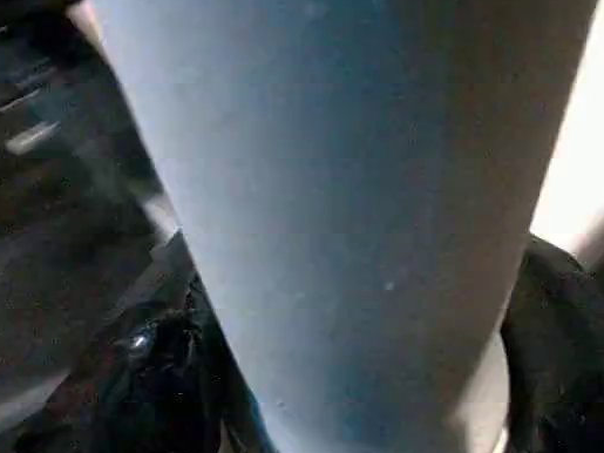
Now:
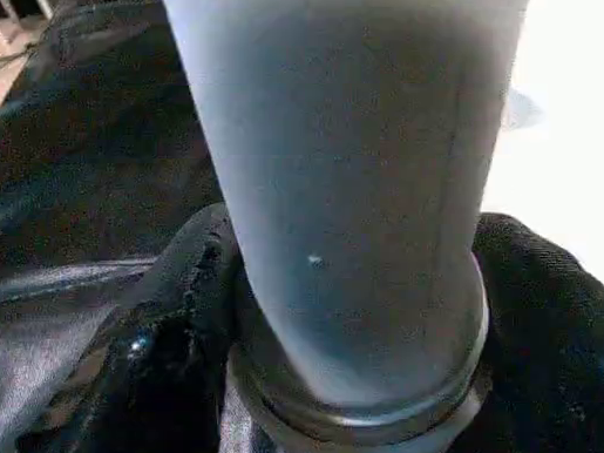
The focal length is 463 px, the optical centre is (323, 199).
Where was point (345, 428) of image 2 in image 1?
out of view
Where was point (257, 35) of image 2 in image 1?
moved
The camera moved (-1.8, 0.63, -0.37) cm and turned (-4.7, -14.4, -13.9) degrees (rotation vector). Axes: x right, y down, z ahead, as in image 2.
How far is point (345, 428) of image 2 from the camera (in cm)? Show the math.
Same point in image 1: out of view, so can't triangulate
Depth ≈ 7.9 cm
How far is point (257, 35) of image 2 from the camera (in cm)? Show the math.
Same point in image 1: it moved, so can't triangulate
Depth ≈ 4.5 cm
